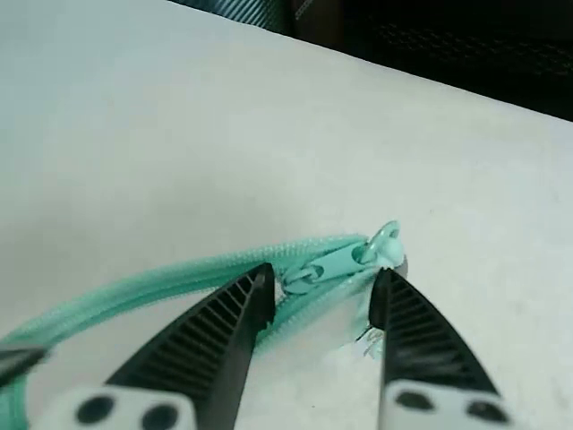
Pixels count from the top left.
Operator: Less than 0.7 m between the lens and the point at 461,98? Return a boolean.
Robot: True
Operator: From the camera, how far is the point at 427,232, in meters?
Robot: 0.329
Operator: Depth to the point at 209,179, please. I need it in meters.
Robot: 0.363
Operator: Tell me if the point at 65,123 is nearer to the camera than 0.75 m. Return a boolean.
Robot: True
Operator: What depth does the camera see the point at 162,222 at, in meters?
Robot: 0.351
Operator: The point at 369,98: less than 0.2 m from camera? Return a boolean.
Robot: False
